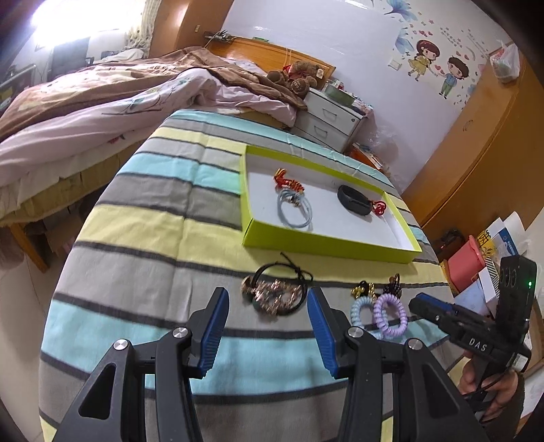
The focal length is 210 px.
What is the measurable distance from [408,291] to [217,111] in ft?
2.928

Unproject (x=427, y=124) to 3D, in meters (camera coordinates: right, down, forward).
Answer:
(1.262, -0.904, 1.124)

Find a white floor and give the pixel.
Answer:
(22, 309)

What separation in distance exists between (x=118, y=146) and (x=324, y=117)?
3.887ft

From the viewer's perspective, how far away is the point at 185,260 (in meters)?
0.161

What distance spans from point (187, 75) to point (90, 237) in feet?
2.327

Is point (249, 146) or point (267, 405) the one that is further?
point (249, 146)

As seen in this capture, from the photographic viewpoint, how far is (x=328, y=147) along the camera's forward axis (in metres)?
1.271

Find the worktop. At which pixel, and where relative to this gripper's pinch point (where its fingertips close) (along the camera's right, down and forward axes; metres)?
(143,211), offset (-0.118, -0.060, 0.038)

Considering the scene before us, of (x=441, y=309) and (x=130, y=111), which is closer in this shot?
(x=441, y=309)

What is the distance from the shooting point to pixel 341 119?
3.665ft

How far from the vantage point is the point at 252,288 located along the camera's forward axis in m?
0.162

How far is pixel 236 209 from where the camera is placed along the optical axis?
0.222 metres

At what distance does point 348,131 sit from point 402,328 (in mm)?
1287

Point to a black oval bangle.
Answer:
(354, 200)

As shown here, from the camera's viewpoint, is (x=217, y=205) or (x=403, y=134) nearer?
(x=217, y=205)

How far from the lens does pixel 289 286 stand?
184 mm

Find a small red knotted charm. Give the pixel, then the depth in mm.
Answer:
[380, 207], 343 mm

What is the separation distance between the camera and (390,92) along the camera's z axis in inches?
45.41

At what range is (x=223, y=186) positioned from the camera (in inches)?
9.43

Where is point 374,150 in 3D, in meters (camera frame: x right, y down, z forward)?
(0.869, -0.730, 1.469)
